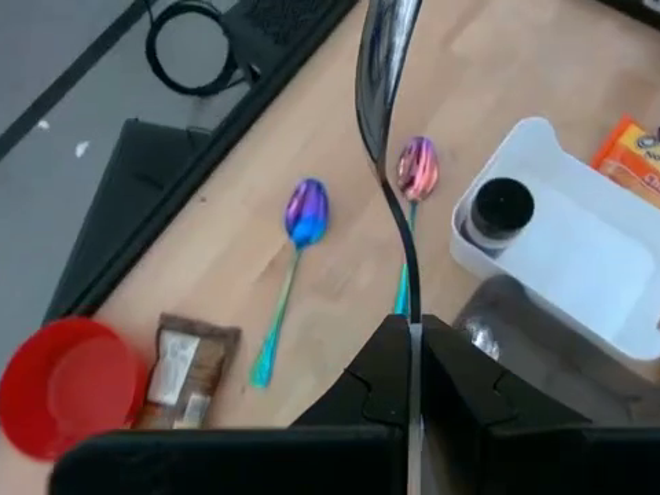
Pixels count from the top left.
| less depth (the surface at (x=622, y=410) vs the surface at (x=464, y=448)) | The surface at (x=464, y=448) |
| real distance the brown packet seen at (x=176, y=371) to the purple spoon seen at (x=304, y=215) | 0.185 m |
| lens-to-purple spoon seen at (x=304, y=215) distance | 0.440 m |
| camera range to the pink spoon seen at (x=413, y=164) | 0.445 m |
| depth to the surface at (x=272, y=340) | 0.429 m |
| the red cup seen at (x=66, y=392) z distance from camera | 0.432 m |
